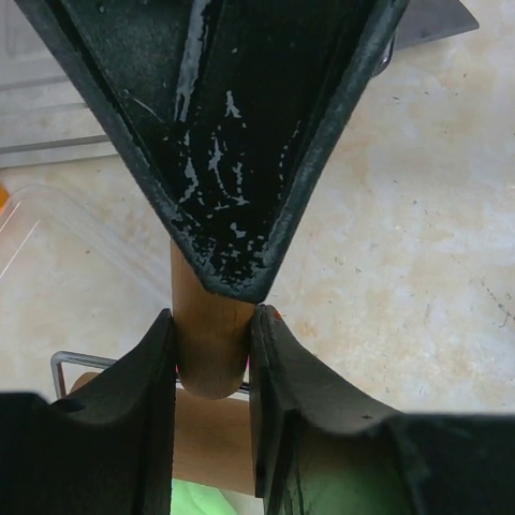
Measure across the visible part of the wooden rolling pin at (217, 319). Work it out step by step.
Physical span ≈ 2.1 cm
Opposite edges: (174, 321), (250, 318)
Apparent span = sqrt((250 - 174)^2 + (321 - 318)^2) = 76 px
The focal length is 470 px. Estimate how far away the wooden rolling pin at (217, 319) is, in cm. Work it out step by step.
Depth = focal length * physical span / apparent span = 470 * 2.1 / 76 = 13.0 cm
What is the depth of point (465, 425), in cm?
3.2
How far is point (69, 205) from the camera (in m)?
0.335
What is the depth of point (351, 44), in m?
0.063
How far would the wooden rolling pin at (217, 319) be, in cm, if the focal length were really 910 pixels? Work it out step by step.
Depth = focal length * physical span / apparent span = 910 * 2.1 / 76 = 25.1 cm
